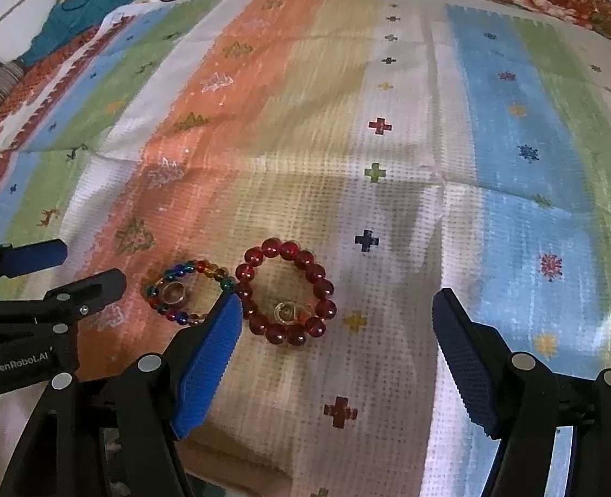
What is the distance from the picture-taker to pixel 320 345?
8.03 inches

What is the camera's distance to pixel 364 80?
30.8 centimetres

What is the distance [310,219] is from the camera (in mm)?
243

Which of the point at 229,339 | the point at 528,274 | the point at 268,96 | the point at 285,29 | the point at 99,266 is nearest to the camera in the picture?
the point at 229,339

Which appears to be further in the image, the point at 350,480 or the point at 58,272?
the point at 58,272

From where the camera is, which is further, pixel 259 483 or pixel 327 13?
pixel 327 13

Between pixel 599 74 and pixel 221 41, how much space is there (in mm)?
559

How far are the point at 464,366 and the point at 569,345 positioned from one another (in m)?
0.164

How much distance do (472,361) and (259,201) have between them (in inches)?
8.13

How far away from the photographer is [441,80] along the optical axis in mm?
297

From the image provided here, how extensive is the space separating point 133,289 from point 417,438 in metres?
0.224

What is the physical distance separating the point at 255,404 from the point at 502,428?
163mm

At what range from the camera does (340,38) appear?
1.160 ft

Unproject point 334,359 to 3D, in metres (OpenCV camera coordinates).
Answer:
(0.016, 0.069, 0.198)

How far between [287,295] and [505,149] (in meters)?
0.225

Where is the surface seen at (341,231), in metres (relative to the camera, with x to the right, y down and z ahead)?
(0.025, -0.012, 0.235)

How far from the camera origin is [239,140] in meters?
0.291

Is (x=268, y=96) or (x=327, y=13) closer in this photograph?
(x=268, y=96)

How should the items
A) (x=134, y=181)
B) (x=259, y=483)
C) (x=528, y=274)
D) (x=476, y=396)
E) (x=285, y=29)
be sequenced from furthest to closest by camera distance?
(x=285, y=29) → (x=134, y=181) → (x=528, y=274) → (x=259, y=483) → (x=476, y=396)

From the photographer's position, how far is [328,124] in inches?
11.11

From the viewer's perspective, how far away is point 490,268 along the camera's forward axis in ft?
0.673

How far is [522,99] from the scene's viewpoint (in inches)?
10.93

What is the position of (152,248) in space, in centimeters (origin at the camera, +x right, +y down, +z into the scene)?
(-12.5, 0.3, 25.4)
